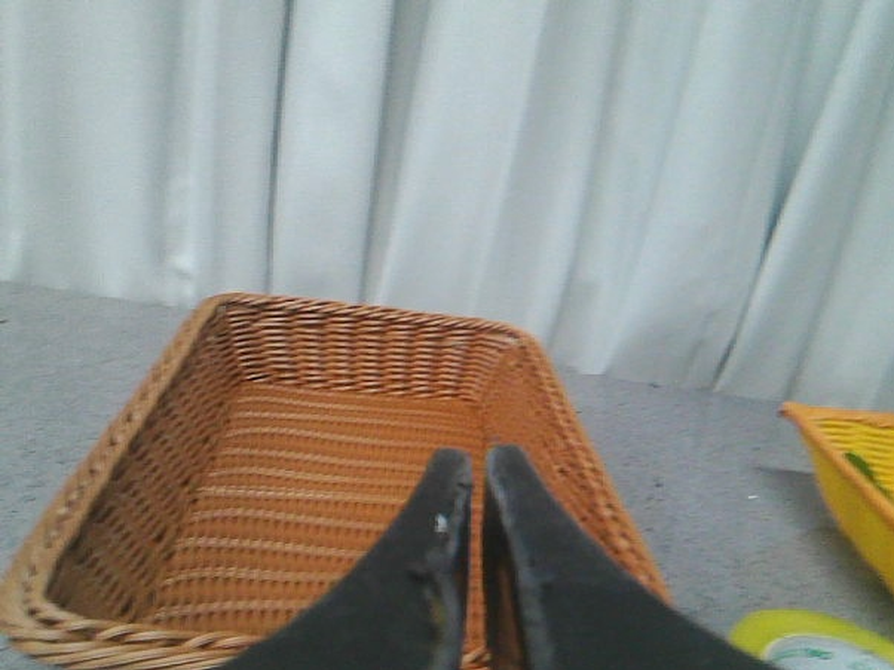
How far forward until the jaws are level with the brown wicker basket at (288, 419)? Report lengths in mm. 330 mm more.
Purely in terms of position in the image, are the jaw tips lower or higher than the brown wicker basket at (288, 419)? The jaw tips are lower in the image.
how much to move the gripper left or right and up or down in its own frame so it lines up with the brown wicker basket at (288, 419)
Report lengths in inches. Move the gripper 4.6 in to the left and 6.0 in down.
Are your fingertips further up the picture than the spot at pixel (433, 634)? Yes.
